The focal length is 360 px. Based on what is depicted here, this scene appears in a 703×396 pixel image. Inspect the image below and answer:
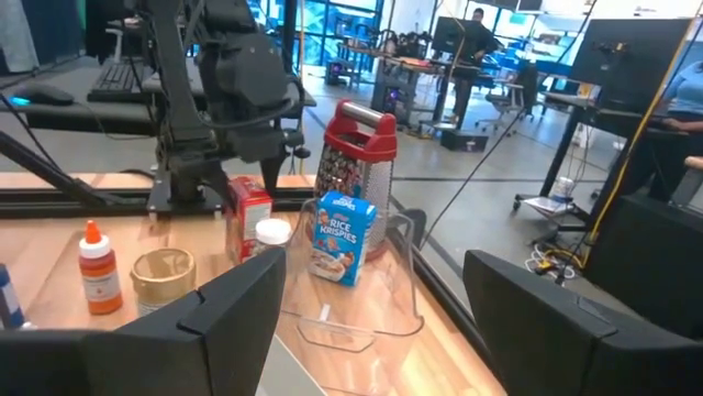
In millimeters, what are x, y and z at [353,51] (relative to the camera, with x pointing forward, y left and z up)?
(4712, -52, 1982)

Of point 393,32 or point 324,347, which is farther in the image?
point 393,32

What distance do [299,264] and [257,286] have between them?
492 mm

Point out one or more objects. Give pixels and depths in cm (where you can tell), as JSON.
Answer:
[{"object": "clear tray", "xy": [379, 303]}, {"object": "blue cereal box", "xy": [344, 235], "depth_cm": 50.9}]

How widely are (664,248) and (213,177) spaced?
90.59 inches

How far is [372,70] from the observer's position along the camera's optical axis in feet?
16.136

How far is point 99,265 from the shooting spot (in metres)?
0.397

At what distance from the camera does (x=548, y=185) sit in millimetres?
3027

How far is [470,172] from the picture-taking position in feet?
12.176

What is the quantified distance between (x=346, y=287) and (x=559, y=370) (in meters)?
0.488

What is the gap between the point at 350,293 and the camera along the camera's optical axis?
0.532 metres

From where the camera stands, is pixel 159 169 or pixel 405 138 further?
pixel 405 138

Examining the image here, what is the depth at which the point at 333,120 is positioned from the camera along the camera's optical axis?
59.2 centimetres

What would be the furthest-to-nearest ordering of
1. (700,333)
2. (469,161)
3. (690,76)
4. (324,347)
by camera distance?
1. (469,161)
2. (690,76)
3. (700,333)
4. (324,347)

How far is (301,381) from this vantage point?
1.021 feet

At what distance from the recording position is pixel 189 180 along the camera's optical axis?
0.628m

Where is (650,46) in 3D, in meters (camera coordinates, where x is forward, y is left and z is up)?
(2.099, -1.794, 0.915)

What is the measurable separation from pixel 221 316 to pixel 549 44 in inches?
205.42
